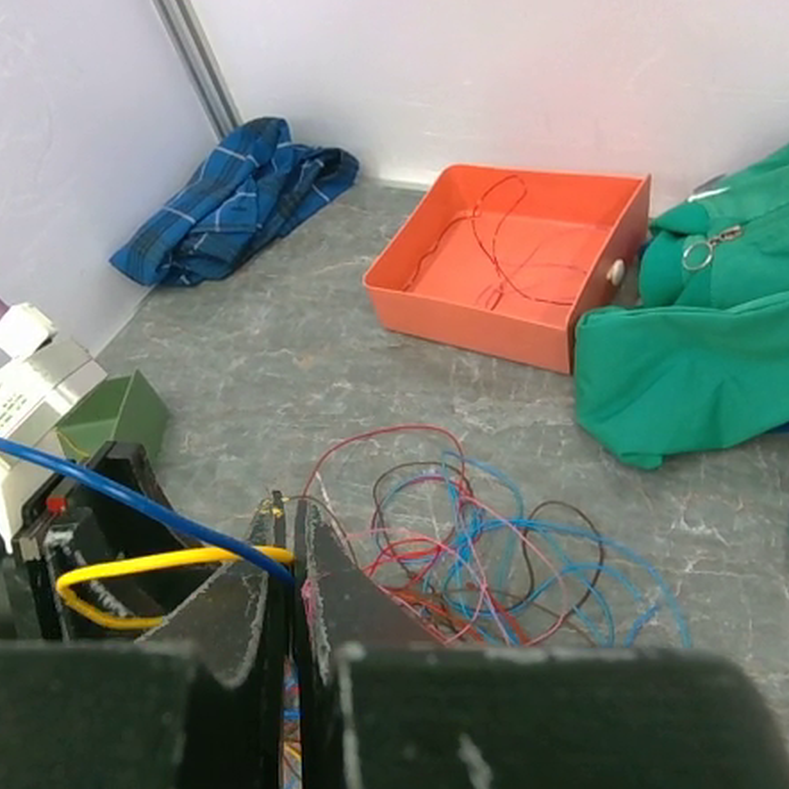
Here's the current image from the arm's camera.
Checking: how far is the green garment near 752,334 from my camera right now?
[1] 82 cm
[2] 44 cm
2
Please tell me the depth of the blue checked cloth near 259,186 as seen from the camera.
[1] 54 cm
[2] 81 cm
2
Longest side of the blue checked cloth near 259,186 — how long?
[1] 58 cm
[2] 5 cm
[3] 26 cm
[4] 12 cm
3
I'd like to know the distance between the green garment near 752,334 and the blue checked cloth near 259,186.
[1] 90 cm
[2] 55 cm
2
